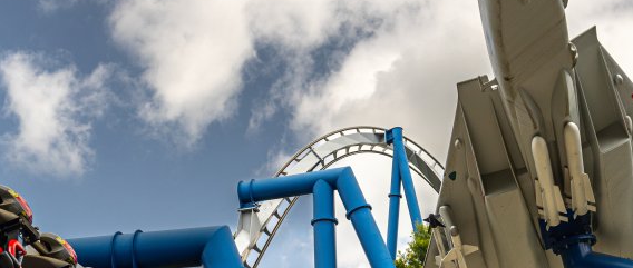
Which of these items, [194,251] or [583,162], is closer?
[583,162]

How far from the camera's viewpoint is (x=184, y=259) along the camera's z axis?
13.2 metres

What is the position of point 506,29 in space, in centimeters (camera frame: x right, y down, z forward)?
(163, -90, 739)

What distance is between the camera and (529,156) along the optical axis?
815cm

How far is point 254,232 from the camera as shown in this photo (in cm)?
1854

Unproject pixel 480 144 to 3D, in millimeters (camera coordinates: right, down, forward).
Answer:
(1712, 105, 8946)

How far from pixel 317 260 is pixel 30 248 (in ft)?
17.4

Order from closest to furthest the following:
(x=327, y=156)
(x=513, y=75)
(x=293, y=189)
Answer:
(x=513, y=75), (x=293, y=189), (x=327, y=156)

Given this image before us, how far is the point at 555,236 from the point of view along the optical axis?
845 cm

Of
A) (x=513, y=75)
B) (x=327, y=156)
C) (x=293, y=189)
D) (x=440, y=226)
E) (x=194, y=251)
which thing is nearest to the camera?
(x=513, y=75)

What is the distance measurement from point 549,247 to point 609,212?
92cm

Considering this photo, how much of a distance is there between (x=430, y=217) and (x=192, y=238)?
16.6 ft

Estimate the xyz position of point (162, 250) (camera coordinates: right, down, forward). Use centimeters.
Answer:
(-237, 180, 1327)

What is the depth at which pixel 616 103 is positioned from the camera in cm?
866

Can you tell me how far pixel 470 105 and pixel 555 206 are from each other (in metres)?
1.41

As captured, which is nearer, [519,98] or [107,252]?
[519,98]

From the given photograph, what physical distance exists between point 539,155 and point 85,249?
8312 mm

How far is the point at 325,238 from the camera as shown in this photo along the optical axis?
14.5 metres

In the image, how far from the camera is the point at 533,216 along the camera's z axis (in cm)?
926

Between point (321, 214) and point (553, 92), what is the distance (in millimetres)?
7335

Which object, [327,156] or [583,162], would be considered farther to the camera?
[327,156]

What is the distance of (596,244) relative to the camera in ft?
30.6

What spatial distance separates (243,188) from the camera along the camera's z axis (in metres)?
16.6
